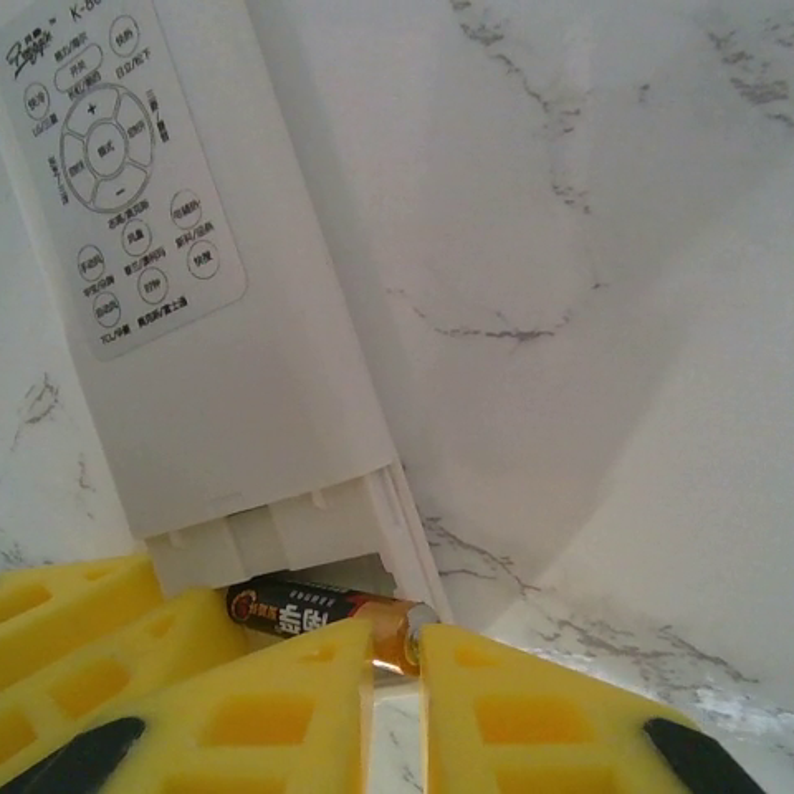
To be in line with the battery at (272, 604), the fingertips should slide 2.1 centimetres left.
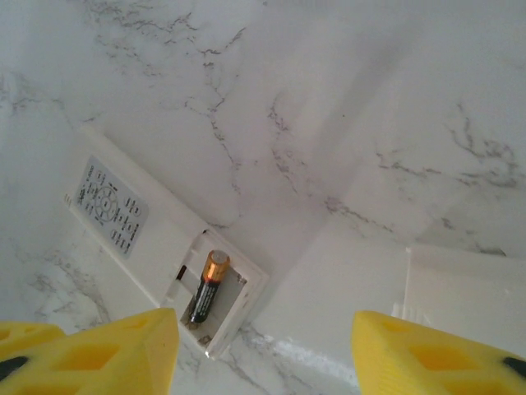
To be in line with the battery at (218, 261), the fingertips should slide 2.1 centimetres left.
